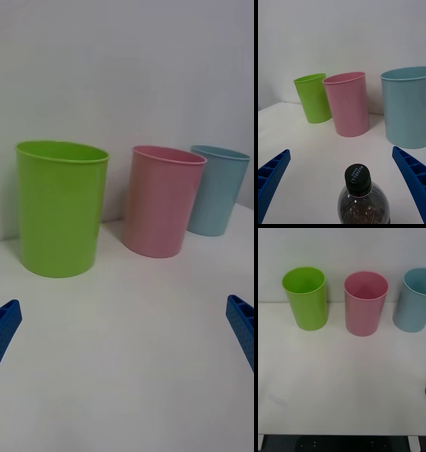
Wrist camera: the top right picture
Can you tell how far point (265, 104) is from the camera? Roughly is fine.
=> Around 1.41m
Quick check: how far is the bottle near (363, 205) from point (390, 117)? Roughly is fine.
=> Around 0.31m
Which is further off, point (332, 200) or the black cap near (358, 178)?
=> Point (332, 200)
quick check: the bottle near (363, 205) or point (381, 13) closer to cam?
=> The bottle near (363, 205)
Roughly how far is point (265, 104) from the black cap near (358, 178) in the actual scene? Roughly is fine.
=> Around 1.50m
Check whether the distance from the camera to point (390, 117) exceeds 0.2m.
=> Yes
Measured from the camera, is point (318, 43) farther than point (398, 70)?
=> Yes
